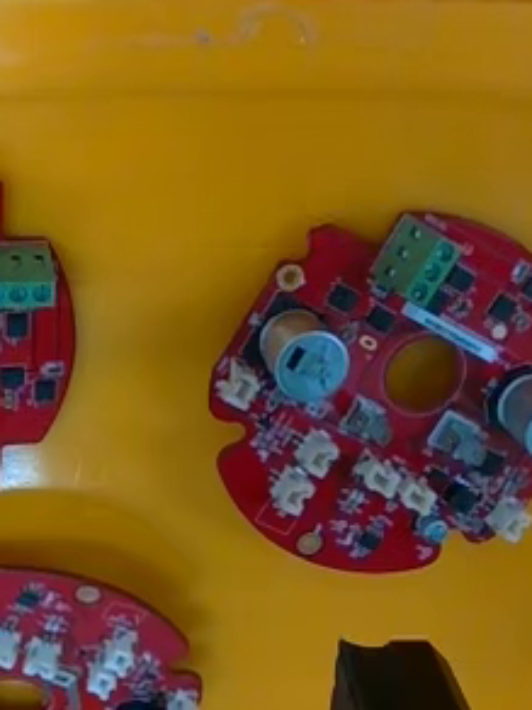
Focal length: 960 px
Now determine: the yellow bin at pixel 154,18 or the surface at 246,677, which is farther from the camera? surface at 246,677
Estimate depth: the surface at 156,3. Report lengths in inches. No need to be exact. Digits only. 5
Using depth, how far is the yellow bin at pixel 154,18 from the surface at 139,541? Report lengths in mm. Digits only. 161
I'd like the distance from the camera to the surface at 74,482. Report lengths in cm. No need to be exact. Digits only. 24
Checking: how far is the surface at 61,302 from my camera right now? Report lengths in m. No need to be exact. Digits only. 0.21
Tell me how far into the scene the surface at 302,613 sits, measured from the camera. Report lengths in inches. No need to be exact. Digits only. 11
